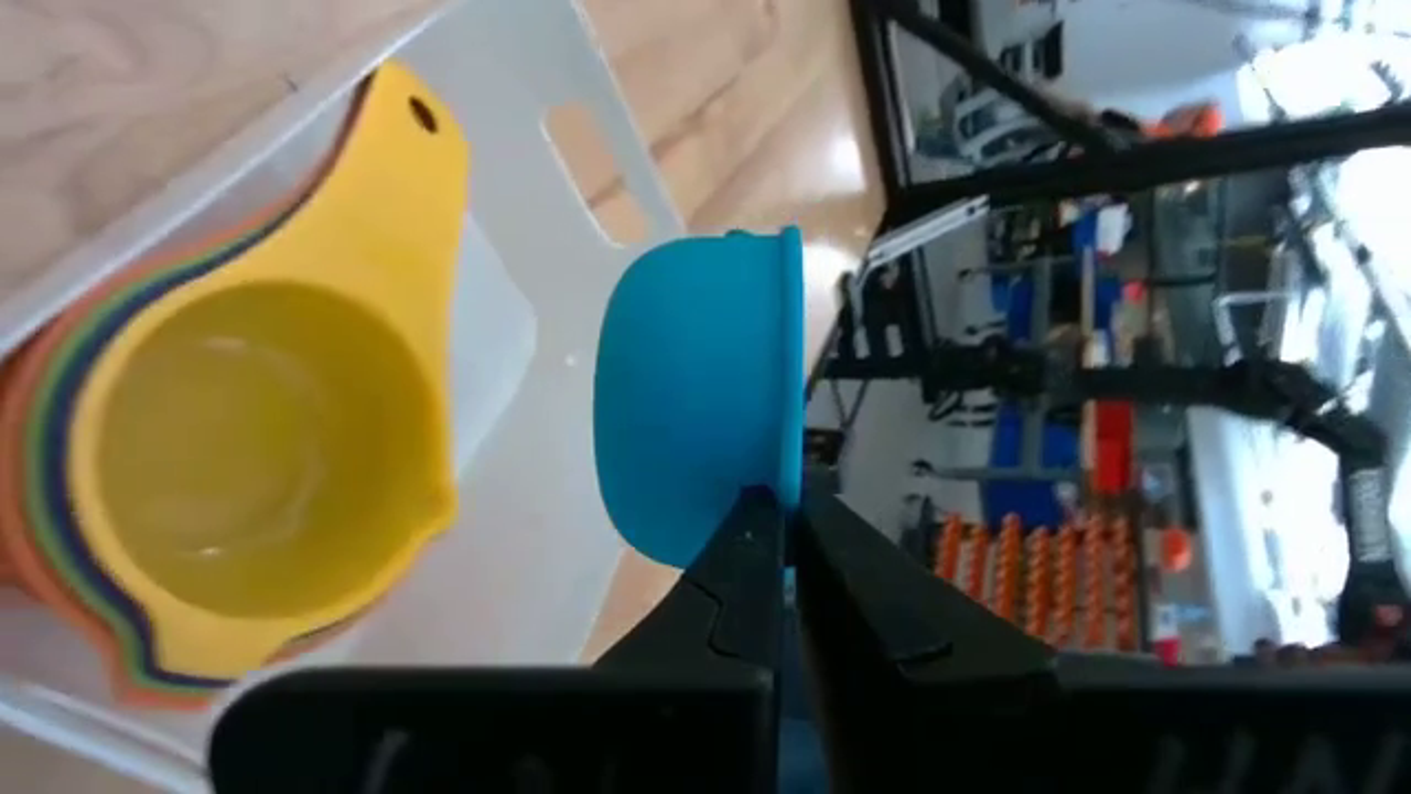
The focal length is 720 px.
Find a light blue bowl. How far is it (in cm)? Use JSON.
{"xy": [697, 387], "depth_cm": 11.0}
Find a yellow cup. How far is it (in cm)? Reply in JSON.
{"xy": [261, 473], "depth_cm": 17.7}
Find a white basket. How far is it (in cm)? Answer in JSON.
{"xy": [497, 603], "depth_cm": 27.5}
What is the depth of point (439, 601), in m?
0.251
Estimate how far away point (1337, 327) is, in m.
4.055
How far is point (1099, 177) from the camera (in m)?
0.697
